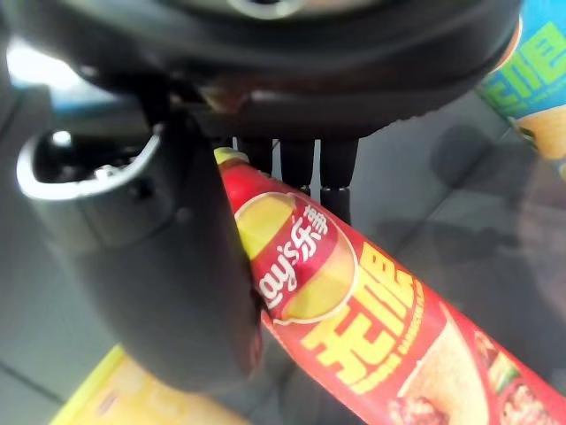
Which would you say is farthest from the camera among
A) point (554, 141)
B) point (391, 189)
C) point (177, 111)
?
point (391, 189)

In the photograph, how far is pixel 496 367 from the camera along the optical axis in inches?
3.17

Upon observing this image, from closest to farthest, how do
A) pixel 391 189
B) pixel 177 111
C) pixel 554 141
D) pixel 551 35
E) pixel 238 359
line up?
1. pixel 177 111
2. pixel 238 359
3. pixel 551 35
4. pixel 554 141
5. pixel 391 189

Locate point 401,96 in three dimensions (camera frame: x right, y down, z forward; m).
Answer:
(0.022, -0.023, 0.049)

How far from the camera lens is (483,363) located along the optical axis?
8.0 centimetres

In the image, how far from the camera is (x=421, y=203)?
0.320 m

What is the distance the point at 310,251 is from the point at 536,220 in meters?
0.226

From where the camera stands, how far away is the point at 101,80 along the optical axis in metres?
0.044

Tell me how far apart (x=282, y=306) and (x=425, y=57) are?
66mm

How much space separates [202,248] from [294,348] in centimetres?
4.4

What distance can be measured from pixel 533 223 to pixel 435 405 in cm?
20.7

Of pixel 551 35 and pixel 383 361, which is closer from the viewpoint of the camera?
pixel 383 361

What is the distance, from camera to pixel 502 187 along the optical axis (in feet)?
0.837

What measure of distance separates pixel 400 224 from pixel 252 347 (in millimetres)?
293

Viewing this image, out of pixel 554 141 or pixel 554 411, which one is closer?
pixel 554 411

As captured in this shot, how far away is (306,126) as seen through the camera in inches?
2.30

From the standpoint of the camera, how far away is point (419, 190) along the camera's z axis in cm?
32.4

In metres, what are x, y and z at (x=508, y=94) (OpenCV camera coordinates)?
(0.112, -0.063, 0.131)

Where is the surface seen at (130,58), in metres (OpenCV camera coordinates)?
(-0.024, -0.025, 0.041)

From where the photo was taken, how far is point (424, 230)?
30.4 centimetres

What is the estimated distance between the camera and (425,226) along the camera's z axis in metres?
0.308

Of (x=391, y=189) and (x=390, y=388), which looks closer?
(x=390, y=388)
